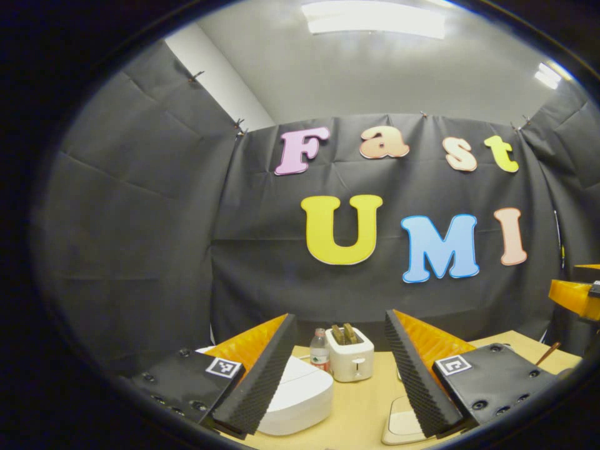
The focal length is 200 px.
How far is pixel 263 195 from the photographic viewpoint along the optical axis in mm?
1029

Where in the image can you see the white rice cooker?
[296, 394]

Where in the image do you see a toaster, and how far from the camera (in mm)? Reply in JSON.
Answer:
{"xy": [349, 353], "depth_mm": 464}

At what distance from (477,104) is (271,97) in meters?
3.002

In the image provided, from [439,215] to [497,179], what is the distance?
46.9 centimetres

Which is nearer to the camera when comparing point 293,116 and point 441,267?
point 441,267

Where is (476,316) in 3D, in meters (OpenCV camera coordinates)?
(0.681, 0.433, 0.481)

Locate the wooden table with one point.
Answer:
(365, 400)

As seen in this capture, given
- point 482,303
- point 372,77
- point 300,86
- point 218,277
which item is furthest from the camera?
point 300,86

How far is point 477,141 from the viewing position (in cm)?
70.9

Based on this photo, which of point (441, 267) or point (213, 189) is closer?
point (441, 267)

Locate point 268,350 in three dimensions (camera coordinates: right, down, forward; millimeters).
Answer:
(-23, 83, 96)

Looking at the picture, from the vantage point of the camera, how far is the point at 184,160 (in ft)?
2.843

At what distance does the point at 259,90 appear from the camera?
239.8 centimetres

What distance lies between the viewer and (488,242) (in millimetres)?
563

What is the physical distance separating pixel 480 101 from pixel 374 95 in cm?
148.4

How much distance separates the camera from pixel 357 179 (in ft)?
2.847

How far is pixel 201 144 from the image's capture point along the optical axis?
0.975 m

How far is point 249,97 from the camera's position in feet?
7.928

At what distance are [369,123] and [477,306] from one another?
1206 millimetres

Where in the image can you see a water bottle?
(319, 350)
